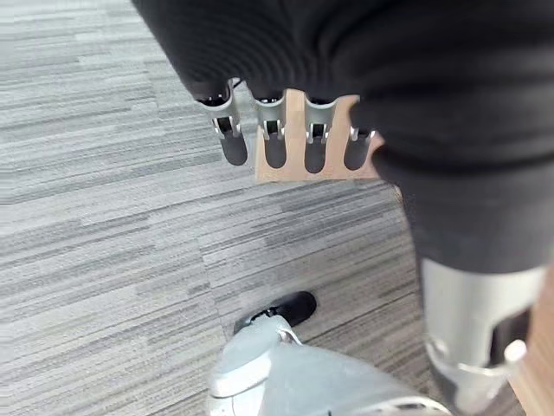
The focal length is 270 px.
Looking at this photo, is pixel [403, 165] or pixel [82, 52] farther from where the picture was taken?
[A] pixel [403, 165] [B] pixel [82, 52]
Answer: B
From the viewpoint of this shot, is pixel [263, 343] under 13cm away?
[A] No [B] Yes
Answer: A
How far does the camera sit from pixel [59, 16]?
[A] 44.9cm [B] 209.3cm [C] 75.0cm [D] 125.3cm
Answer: C
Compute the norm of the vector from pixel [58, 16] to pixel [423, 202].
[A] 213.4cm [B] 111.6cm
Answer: B
